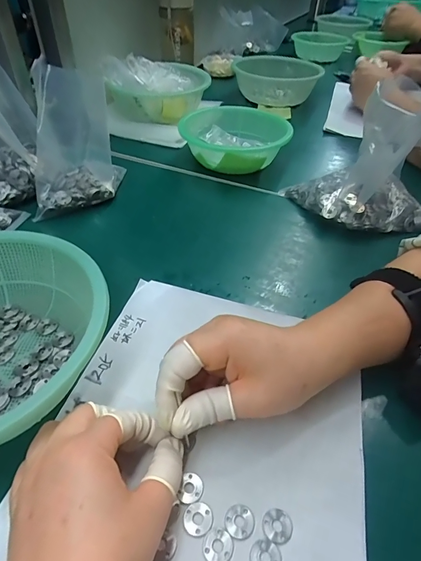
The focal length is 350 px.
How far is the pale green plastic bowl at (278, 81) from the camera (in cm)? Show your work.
Edge pixels: (233, 70), (324, 70)
Real size ≈ 19.6 cm
Apparent size = 324 - 233 = 91 px
Distance from the camera = focal length · real size / apparent size = 350 · 19.6 / 91 = 75.4 cm
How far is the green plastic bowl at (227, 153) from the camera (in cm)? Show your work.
Edge pixels: (178, 129), (293, 130)
Real size ≈ 17.4 cm
Apparent size = √((293 - 178)² + (130 - 129)²) = 115 px
Distance from the camera = focal length · real size / apparent size = 350 · 17.4 / 115 = 53.0 cm
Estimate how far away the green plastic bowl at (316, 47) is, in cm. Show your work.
Edge pixels: (292, 39), (348, 39)
Real size ≈ 16.4 cm
Apparent size = 348 - 292 = 56 px
Distance from the camera = focal length · real size / apparent size = 350 · 16.4 / 56 = 102.5 cm
